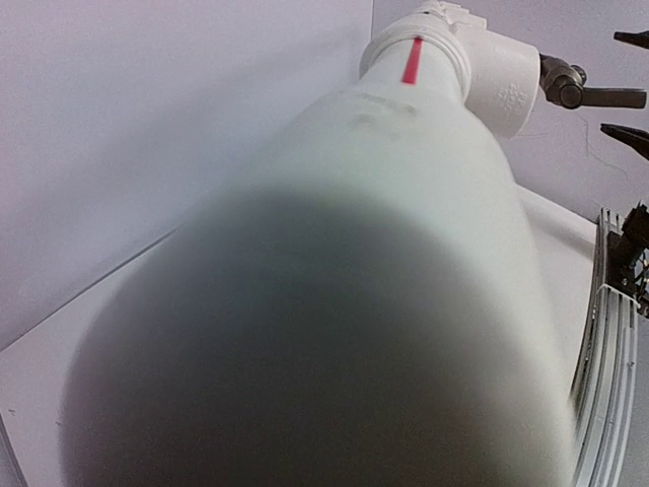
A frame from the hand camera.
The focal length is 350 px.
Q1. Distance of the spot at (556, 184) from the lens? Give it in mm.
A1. around 735 mm

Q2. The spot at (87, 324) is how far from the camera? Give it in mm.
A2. around 457 mm

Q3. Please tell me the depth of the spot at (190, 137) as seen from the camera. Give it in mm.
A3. around 580 mm

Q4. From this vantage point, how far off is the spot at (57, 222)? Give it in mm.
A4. around 437 mm

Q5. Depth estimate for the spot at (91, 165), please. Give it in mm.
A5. around 452 mm

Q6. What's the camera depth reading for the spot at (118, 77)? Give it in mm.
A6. around 422 mm

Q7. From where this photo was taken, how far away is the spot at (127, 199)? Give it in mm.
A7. around 528 mm

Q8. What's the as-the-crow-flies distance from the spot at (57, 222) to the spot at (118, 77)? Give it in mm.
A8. around 242 mm

